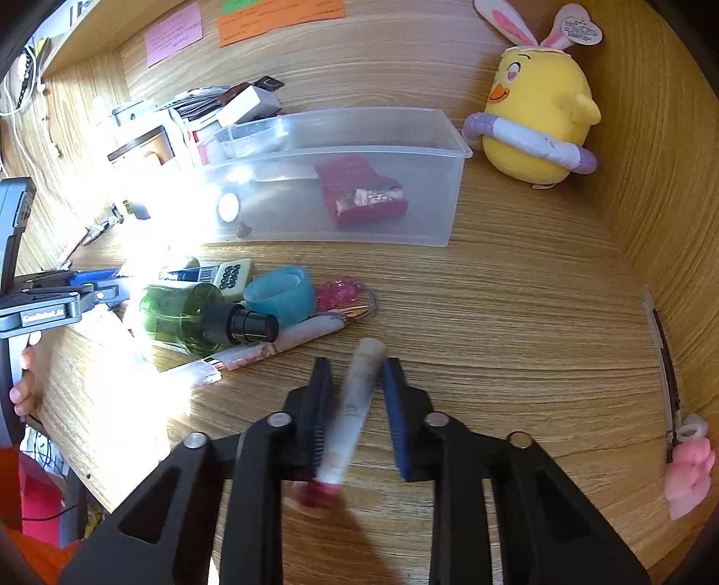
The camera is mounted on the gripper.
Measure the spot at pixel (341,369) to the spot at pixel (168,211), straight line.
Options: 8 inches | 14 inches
8 inches

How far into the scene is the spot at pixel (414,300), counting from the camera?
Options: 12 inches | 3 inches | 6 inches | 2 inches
6 inches

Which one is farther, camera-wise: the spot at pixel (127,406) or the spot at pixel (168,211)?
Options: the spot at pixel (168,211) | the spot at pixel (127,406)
the spot at pixel (168,211)

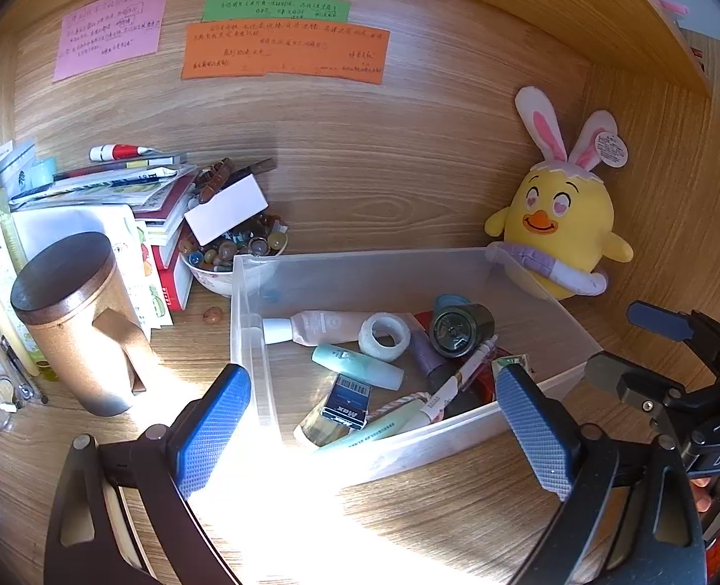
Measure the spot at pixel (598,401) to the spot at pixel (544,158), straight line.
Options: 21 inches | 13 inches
13 inches

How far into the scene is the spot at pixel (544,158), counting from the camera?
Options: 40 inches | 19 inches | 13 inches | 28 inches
13 inches

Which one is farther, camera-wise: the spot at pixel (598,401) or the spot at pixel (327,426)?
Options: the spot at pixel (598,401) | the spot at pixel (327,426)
the spot at pixel (598,401)

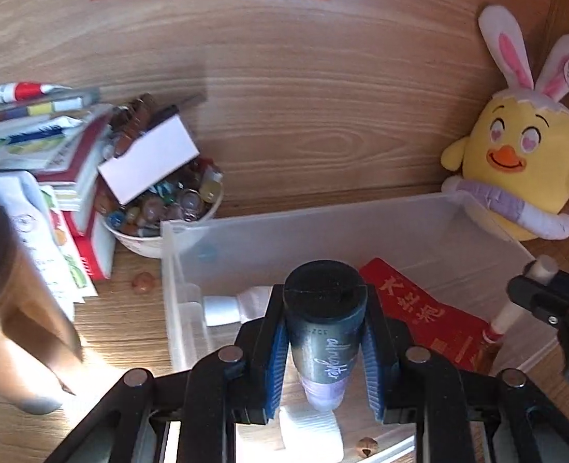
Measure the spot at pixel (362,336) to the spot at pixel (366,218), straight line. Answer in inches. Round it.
6 inches

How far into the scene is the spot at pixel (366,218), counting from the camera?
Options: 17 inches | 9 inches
9 inches

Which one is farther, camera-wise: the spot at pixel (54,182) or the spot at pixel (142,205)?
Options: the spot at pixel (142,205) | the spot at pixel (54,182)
the spot at pixel (142,205)

